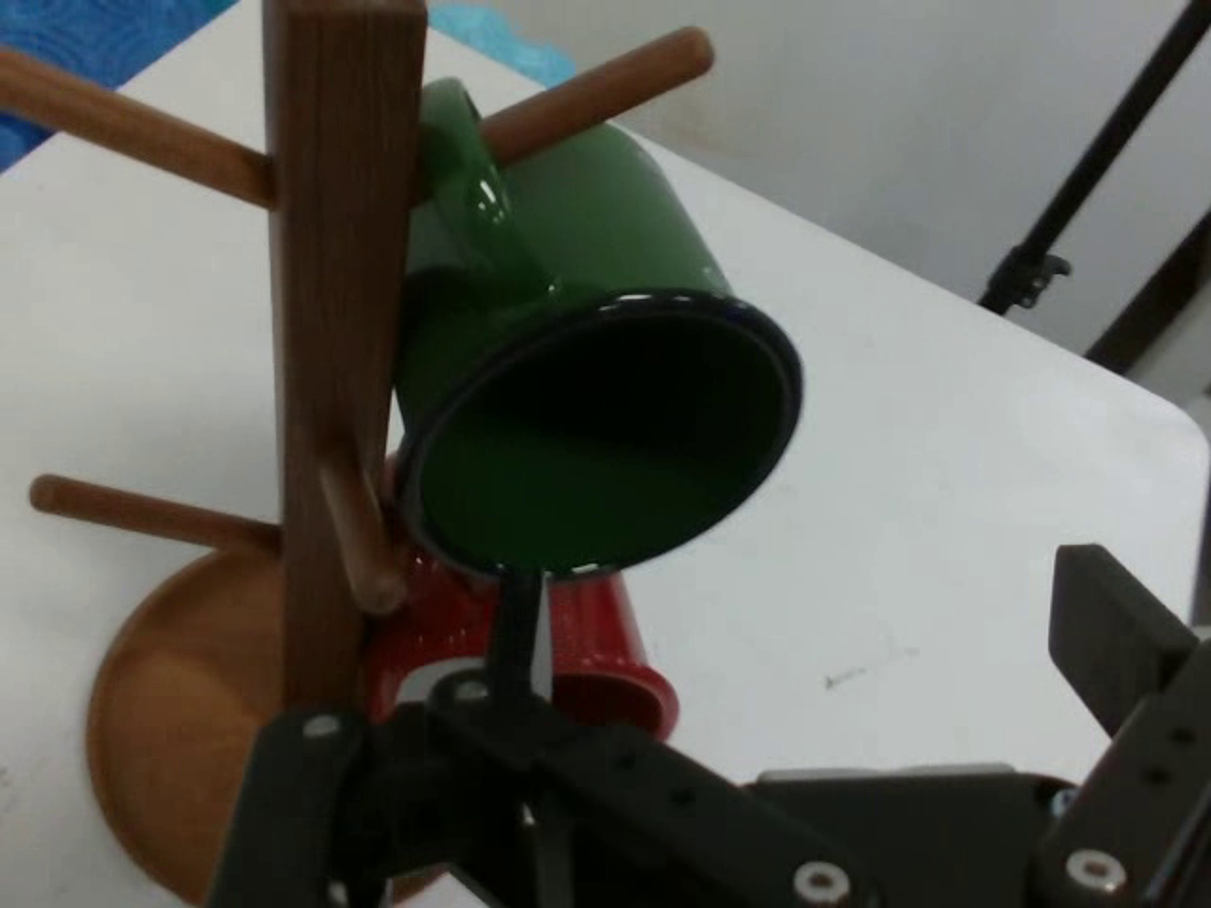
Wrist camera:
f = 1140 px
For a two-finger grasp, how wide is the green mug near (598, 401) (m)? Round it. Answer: Probably around 0.08 m.
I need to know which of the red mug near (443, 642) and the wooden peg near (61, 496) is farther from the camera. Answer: The red mug is more distant.
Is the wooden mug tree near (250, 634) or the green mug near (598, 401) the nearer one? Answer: The green mug.
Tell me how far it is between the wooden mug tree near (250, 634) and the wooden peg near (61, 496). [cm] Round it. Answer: Best guess: 16 cm.
